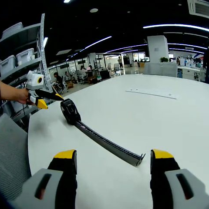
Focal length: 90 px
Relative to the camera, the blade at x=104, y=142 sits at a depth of 0.20 m.
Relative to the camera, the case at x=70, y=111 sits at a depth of 0.30 m.
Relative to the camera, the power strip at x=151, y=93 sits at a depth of 0.43 m.
